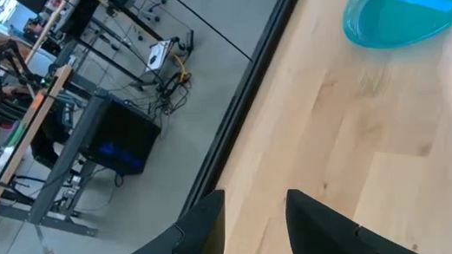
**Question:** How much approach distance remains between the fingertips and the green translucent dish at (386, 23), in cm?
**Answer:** About 28 cm, forward only.

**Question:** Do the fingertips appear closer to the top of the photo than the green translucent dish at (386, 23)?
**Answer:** No.

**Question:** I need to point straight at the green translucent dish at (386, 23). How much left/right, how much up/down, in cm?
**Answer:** Translate 18 cm to the right and 9 cm up.

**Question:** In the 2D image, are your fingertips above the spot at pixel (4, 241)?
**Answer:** Yes.

